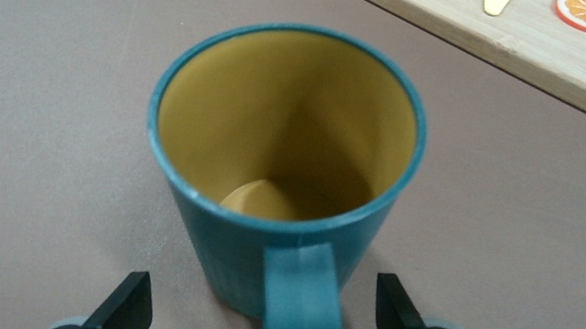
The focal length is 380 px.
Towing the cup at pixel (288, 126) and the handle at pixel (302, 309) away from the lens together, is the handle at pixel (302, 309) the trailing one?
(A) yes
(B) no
A
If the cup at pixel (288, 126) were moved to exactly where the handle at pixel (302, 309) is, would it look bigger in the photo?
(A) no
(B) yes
B
